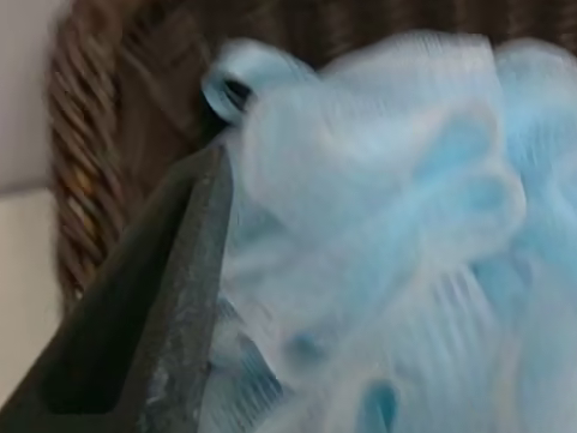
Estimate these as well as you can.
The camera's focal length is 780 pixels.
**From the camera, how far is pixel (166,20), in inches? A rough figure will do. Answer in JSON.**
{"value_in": 8}

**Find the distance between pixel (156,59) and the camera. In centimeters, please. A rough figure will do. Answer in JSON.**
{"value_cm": 21}

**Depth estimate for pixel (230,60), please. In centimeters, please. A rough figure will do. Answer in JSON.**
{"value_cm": 22}

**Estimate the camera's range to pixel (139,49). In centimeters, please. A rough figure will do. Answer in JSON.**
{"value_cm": 21}

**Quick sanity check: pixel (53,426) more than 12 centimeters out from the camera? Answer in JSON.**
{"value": false}

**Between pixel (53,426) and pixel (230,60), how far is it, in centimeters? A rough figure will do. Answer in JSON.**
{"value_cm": 16}

